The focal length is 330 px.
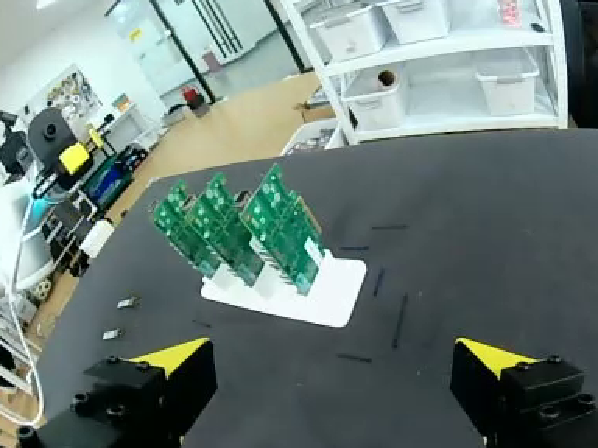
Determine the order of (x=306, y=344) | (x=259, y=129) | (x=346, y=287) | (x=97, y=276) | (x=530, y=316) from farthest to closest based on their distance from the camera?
(x=259, y=129) → (x=97, y=276) → (x=346, y=287) → (x=306, y=344) → (x=530, y=316)

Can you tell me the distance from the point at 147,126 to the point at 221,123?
1589 millimetres

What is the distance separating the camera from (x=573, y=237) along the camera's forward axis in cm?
24.1

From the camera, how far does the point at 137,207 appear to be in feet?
2.700

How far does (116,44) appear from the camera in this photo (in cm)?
362.0

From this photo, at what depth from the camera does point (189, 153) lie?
10.712 feet

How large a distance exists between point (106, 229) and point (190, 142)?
1.616m

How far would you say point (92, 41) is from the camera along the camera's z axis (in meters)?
3.296

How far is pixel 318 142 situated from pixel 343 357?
1634 mm

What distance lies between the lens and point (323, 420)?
0.251 meters

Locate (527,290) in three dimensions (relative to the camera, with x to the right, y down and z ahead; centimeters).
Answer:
(20.2, 6.0, 23.8)

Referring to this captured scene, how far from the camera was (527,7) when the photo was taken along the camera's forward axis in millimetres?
1096

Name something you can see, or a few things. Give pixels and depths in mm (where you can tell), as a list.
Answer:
- holder [307,302]: 350 mm
- cards [239,229]

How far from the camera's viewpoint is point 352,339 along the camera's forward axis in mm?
295

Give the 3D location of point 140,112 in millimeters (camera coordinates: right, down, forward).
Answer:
(-2311, -1576, 4150)

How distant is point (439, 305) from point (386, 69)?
151.7 centimetres

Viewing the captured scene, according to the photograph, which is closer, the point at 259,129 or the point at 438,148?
the point at 438,148

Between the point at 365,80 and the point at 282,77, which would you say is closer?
the point at 365,80
